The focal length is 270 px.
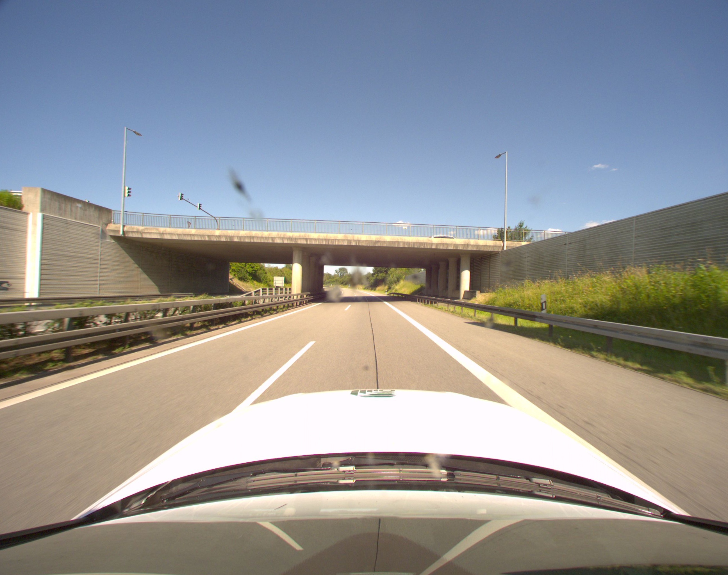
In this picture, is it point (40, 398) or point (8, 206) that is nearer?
point (40, 398)

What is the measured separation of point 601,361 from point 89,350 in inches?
445

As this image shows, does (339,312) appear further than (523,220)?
No

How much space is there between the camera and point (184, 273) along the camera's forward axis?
3277cm

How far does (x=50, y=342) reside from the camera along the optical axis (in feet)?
16.9

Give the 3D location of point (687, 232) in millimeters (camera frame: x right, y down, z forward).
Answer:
(12201, -2032, 10418)

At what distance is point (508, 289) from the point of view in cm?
2010

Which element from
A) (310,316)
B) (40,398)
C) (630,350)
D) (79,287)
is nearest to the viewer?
(40,398)

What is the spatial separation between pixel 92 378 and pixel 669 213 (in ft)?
61.8

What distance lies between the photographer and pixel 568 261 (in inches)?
645

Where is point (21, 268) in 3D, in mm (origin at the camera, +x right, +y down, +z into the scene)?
(-22498, -1109, 17614)

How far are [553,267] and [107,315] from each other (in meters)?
21.5

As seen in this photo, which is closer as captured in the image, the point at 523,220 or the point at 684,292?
the point at 684,292

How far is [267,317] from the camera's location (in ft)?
52.0

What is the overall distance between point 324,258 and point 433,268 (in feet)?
49.5

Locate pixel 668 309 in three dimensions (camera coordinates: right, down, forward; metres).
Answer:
(9.35, 0.73, 8.51)

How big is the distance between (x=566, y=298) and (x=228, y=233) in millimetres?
24628

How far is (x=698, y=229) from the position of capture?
10108 millimetres

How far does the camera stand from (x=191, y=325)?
9.76 meters

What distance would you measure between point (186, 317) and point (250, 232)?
16.6 m

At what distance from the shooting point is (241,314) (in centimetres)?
1432

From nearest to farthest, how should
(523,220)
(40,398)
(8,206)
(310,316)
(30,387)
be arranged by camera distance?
(40,398) < (30,387) < (310,316) < (8,206) < (523,220)

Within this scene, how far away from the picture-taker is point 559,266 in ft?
56.3
